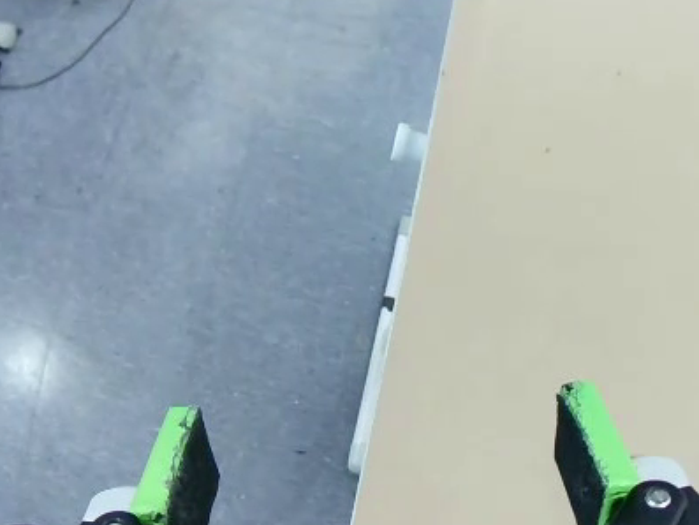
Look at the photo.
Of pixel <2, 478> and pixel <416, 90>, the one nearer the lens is pixel <2, 478>.
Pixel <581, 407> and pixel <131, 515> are 0.09 m apart.
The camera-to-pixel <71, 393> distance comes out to 1.24 m.
